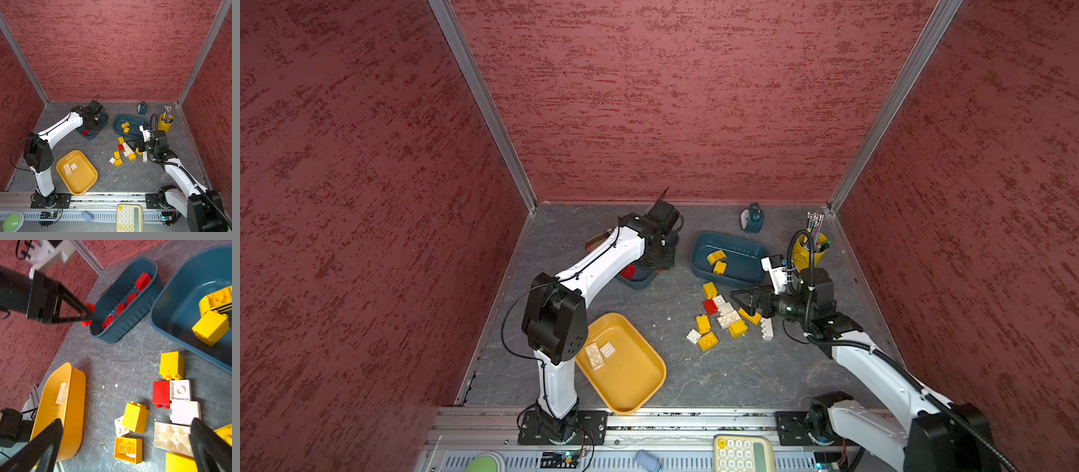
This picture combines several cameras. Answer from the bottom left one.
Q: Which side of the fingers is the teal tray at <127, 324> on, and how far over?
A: Right 1.4 cm.
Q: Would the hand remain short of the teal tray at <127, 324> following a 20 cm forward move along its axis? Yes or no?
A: Yes.
